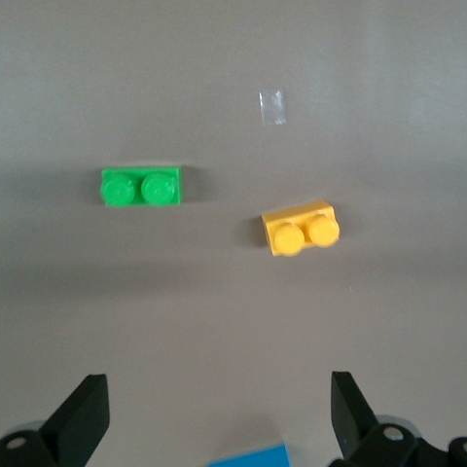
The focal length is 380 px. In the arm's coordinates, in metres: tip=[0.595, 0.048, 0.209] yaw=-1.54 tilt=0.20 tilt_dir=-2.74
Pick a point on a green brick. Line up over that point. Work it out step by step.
Green brick: pixel (132, 185)
Where the gripper would land: (218, 241)
Error right in the picture ≈ -0.066 m
Error up in the picture ≈ 0.064 m
Picture right, in the arm's axes = (cos(yaw), sin(yaw)) = (cos(-1.54), sin(-1.54)) = (0.031, -1.000)
Picture up, in the arm's axes = (-sin(yaw), cos(yaw)) = (1.000, 0.031)
Move = error right × picture right + error up × picture up = -0.066 × (0.031, -1.000) + 0.064 × (1.000, 0.031) = (0.062, 0.068) m
Goal = tip + move = (0.595, 0.048) + (0.062, 0.068) = (0.657, 0.116) m
Length of the move = √(0.062² + 0.068²) = 0.092 m
Already lined up (within 0.02 m)? 0.092 ≥ 0.02, so no
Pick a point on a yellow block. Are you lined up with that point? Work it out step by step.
Yellow block: pixel (305, 226)
Where the gripper would land: (218, 241)
Error right in the picture ≈ 0.080 m
Error up in the picture ≈ 0.021 m
Picture right, in the arm's axes = (cos(yaw), sin(yaw)) = (cos(-1.54), sin(-1.54)) = (0.031, -1.000)
Picture up, in the arm's axes = (-sin(yaw), cos(yaw)) = (1.000, 0.031)
Move = error right × picture right + error up × picture up = 0.080 × (0.031, -1.000) + 0.021 × (1.000, 0.031) = (0.023, -0.079) m
Goal = tip + move = (0.595, 0.048) + (0.023, -0.079) = (0.618, -0.031) m
Length of the move = √(0.023² + (-0.079)²) = 0.082 m
Lined up (within 0.02 m)? 0.082 ≥ 0.02, so no
